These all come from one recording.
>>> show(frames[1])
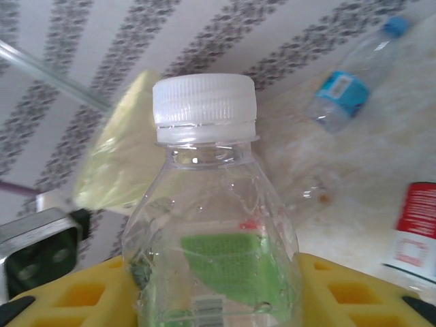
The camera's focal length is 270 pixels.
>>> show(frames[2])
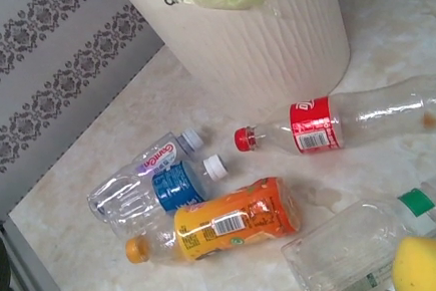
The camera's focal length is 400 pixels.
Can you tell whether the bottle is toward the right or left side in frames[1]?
right

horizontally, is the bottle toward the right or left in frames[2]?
right

